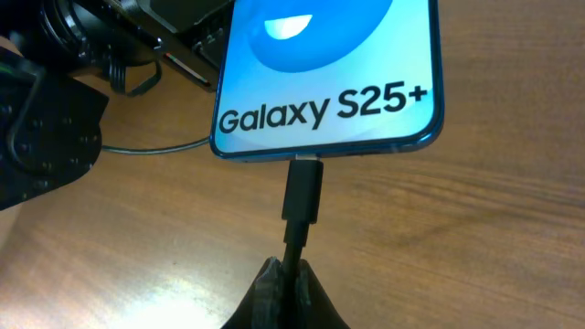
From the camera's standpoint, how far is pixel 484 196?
27.8 centimetres

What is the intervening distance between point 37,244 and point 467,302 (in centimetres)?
72.7

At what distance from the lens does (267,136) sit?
97mm

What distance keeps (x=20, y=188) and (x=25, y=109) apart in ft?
0.145

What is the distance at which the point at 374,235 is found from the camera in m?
0.310

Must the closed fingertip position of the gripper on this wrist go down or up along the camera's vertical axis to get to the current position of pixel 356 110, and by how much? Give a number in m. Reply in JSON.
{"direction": "up", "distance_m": 0.050}

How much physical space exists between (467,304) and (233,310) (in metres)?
0.248

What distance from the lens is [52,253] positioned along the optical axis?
54.7 cm

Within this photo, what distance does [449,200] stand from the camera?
29.0 cm

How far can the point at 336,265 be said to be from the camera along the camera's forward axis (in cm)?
31.7

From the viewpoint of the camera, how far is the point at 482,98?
30.7 cm

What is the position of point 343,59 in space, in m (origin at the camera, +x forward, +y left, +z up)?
(0.092, -0.017, 0.032)

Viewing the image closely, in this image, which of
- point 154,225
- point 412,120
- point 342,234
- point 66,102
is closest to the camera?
point 412,120

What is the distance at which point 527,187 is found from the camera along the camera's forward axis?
0.871 ft

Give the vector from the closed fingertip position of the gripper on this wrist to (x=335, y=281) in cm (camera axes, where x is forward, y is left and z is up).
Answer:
(21.8, -4.9, -8.9)

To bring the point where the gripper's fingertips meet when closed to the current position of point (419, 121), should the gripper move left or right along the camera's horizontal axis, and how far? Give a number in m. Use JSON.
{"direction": "right", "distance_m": 0.034}

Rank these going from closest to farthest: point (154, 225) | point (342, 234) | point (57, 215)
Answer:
point (342, 234) < point (154, 225) < point (57, 215)

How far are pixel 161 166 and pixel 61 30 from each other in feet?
1.136

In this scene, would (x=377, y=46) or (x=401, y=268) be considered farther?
(x=401, y=268)

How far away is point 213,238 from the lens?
399mm

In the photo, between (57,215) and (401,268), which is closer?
(401,268)

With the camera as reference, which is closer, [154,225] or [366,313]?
[366,313]

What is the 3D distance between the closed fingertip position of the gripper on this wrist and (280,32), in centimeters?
8.3

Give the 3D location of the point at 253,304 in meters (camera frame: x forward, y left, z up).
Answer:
(0.064, 0.008, -0.031)

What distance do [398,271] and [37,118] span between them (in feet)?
1.007

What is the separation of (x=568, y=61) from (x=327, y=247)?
0.299 m

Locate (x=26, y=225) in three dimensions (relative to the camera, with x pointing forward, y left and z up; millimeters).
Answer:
(617, 553, -130)
